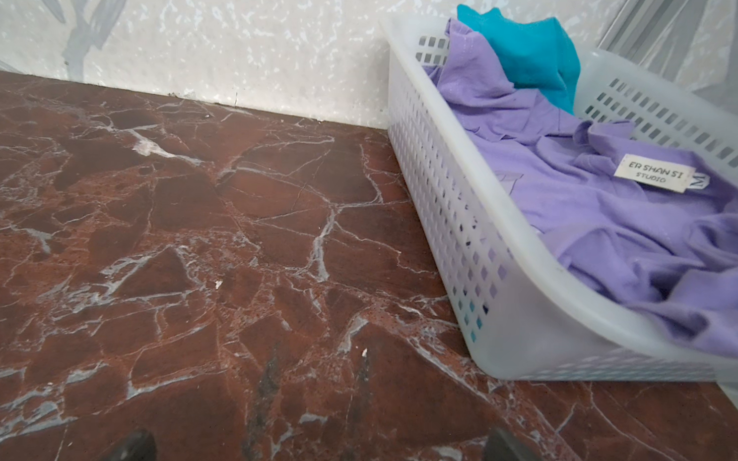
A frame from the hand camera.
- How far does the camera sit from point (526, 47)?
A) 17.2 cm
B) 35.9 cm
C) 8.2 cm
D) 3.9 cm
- B
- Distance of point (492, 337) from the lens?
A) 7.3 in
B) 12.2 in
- A
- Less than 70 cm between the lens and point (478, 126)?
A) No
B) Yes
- B
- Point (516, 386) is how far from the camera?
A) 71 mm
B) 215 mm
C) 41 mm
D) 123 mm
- B
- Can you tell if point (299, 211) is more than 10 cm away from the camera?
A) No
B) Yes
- B
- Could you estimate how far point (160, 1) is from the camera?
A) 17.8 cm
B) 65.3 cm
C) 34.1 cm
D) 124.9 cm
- C
